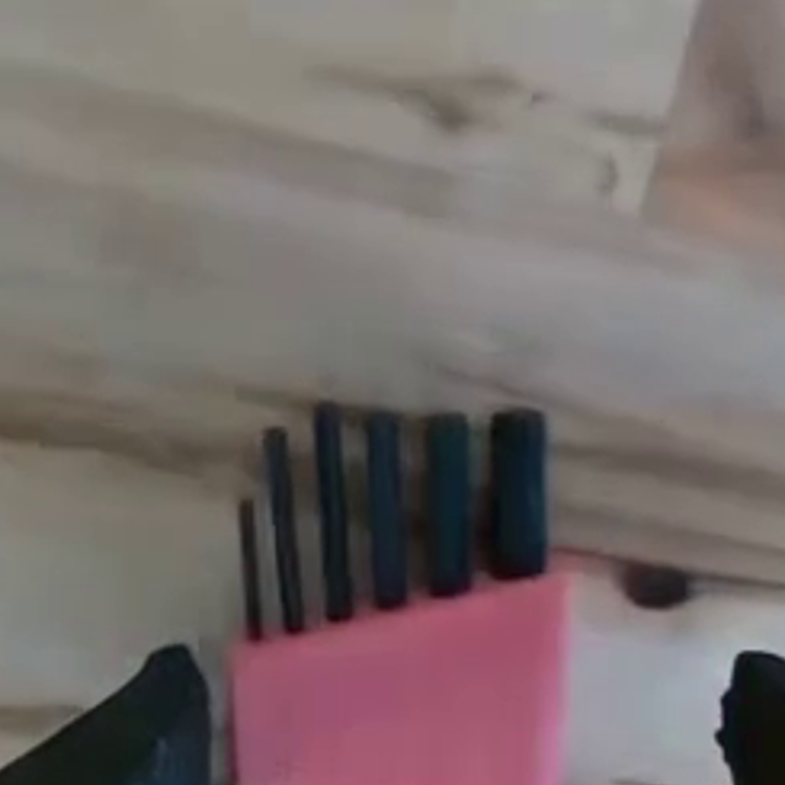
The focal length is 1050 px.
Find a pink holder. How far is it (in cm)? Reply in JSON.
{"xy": [398, 709], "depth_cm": 11.0}
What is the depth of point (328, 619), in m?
0.111
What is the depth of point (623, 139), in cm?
10.1
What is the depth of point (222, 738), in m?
0.115
